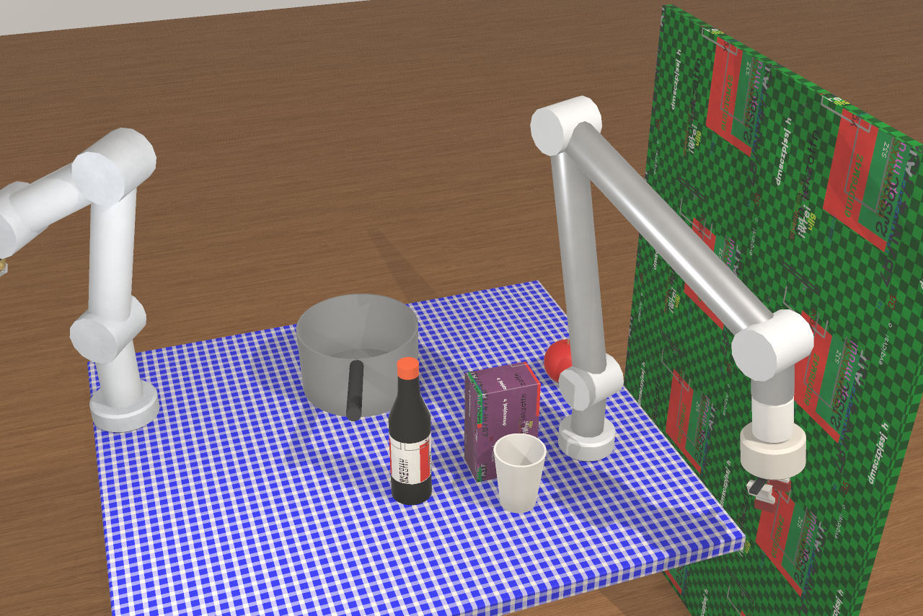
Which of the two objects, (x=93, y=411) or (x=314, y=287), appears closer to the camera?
(x=93, y=411)

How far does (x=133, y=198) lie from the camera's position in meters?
1.514

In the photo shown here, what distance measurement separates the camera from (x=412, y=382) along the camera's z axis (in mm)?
1464

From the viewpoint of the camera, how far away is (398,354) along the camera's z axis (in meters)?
1.703

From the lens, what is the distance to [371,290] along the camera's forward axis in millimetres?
3332

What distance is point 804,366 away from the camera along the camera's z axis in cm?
168.6

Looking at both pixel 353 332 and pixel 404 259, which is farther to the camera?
pixel 404 259

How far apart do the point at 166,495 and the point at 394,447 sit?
1.159 ft

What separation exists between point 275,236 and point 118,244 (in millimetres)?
2100

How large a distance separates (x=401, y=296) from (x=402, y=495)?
1779 mm

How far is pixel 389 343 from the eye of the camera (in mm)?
1877

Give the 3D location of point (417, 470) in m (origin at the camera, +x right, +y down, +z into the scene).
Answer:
(-0.062, 0.232, 1.529)

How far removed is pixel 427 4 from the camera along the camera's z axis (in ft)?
19.445

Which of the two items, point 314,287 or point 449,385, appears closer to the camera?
point 449,385

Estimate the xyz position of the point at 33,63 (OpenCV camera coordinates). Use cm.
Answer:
(-203.7, -116.5, 509.8)

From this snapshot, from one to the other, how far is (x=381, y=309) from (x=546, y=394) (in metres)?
0.318

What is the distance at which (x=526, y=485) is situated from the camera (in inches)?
59.48
